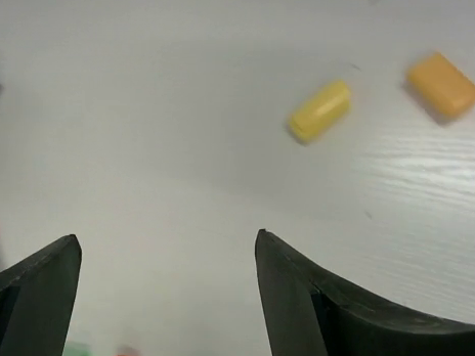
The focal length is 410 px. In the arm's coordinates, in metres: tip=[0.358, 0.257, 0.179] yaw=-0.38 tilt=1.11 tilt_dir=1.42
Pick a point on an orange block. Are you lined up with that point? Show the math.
Orange block: at (435, 77)
Spot straight below the gripper: (268, 253)
Offset right in the image: about 0.112 m
Offset up in the image: about 0.102 m
Image right, in the arm's axes = (cos(yaw), sin(yaw)) = (cos(-0.38), sin(-0.38)) = (0.929, -0.371)
Image up, in the arm's axes = (-sin(yaw), cos(yaw)) = (0.371, 0.929)
Move = offset right * image right + offset up * image up = 0.112 * (0.929, -0.371) + 0.102 * (0.371, 0.929) = (0.142, 0.053) m
Target = tip + move = (0.358, 0.257) + (0.142, 0.053) = (0.500, 0.310) m
Length of the move = sqrt(0.142^2 + 0.053^2) = 0.152 m
Lined up (within 0.02 m)? 0.152 >= 0.02, so no
